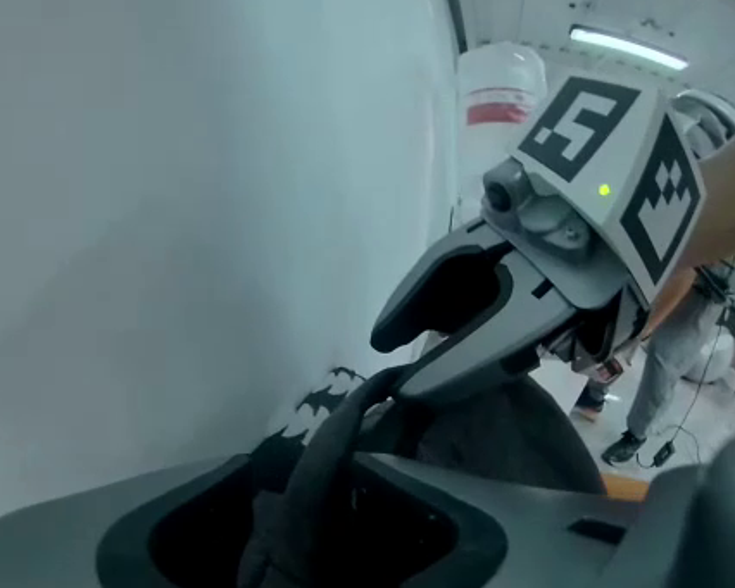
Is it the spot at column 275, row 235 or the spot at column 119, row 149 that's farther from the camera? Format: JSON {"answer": "spot at column 275, row 235"}
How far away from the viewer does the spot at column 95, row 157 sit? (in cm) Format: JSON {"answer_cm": 6.4}
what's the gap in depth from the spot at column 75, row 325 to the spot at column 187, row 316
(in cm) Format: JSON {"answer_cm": 5.1}
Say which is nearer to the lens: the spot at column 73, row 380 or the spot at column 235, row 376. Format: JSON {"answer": "spot at column 73, row 380"}
